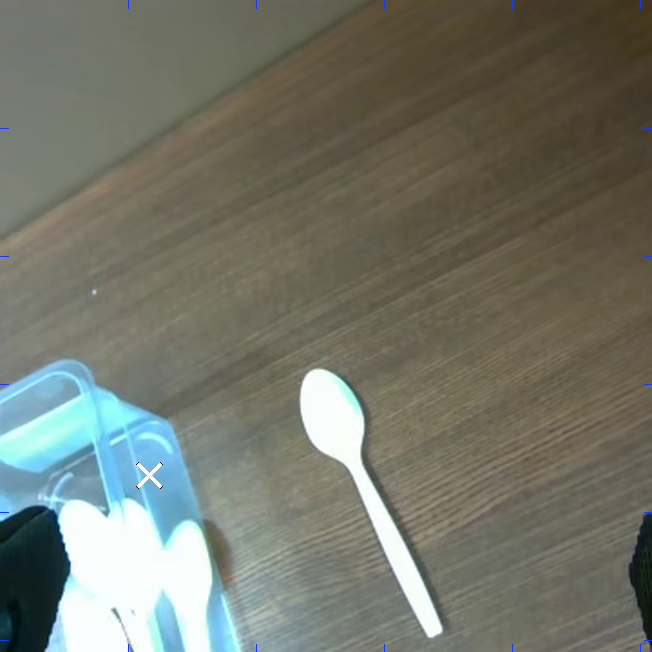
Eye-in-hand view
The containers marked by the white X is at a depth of 38.7 centimeters.
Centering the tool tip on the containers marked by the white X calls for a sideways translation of 13.3 centimeters left.
